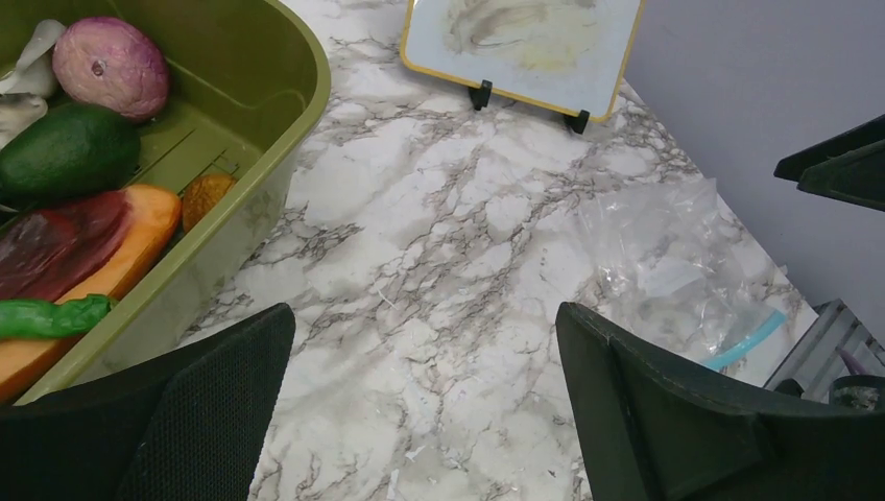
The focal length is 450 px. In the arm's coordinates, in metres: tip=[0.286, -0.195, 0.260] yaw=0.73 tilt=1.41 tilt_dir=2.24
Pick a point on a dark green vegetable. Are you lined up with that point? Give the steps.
Dark green vegetable: pixel (34, 318)
Where the gripper would land if lowered vertically: (320, 429)
Offset right in the image ≈ -0.173 m
Offset up in the image ≈ 0.038 m
Image right, in the arm's axes = (cos(yaw), sin(yaw)) = (cos(0.73), sin(0.73)) = (0.745, 0.667)
Image up, in the arm's axes = (-sin(yaw), cos(yaw)) = (-0.667, 0.745)
Move = offset right * image right + offset up * image up = -0.173 * (0.745, 0.667) + 0.038 * (-0.667, 0.745) = (-0.154, -0.087) m
Target = tip + move = (0.286, -0.195) + (-0.154, -0.087) = (0.132, -0.282) m
Distance to move = sqrt((-0.154)^2 + (-0.087)^2) = 0.177 m
Lined up (within 0.02 m)? 0.177 >= 0.02, so no
